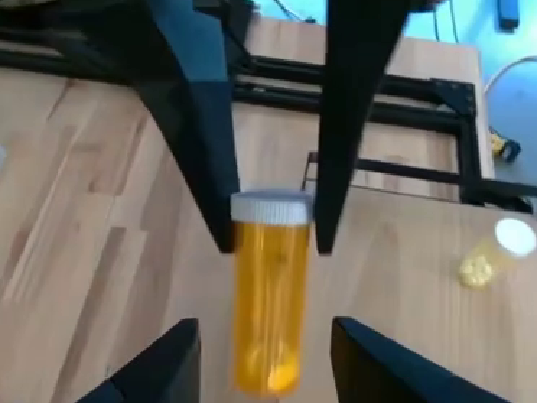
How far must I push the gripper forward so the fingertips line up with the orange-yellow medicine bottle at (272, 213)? Approx. 1.4 inches
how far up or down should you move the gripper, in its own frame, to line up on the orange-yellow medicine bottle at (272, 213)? 0.8 inches up
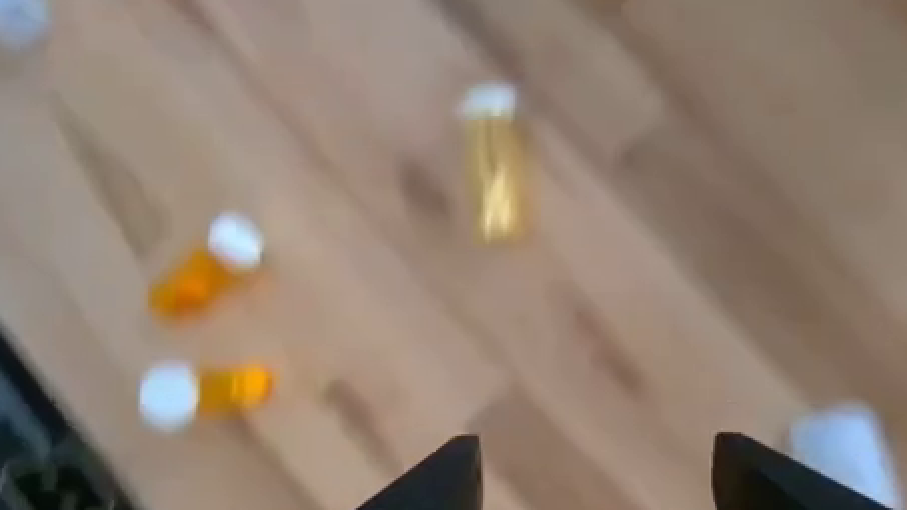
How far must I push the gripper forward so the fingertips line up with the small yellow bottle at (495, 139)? Approx. 8.6 inches
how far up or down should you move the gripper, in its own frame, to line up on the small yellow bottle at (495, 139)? 1.6 inches up
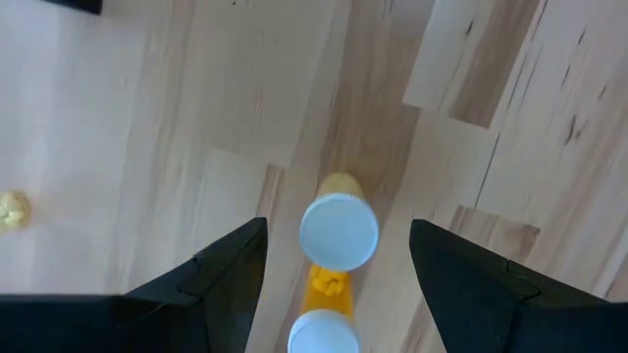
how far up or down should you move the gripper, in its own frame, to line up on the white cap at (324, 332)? 1.3 inches down
